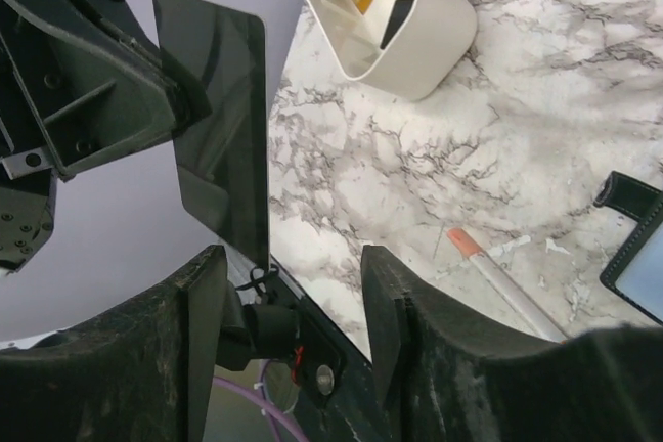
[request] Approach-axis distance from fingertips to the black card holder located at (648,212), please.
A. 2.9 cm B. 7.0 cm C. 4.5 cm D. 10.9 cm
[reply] B
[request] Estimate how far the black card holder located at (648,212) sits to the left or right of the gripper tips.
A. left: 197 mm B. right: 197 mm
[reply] B
